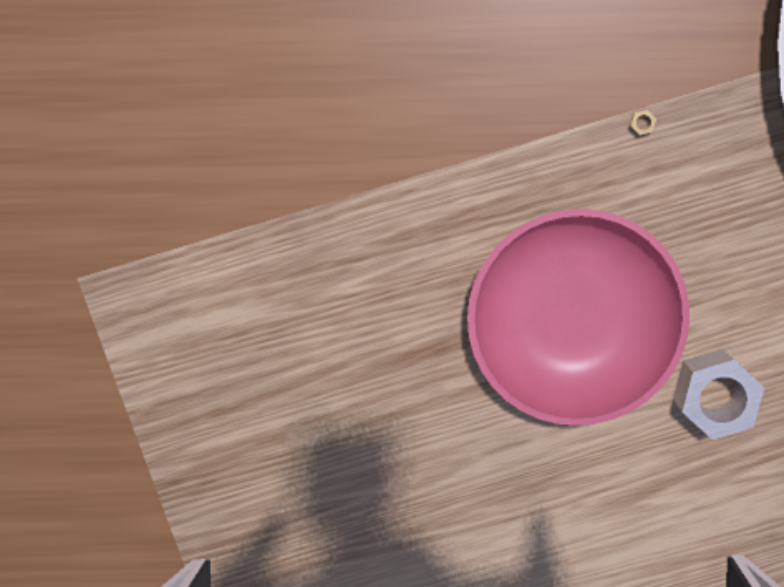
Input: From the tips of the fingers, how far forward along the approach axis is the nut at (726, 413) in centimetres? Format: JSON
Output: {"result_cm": 19}
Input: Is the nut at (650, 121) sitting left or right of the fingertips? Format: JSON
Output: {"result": "right"}
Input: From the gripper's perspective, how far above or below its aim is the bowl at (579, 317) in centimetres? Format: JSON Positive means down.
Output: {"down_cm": -1}
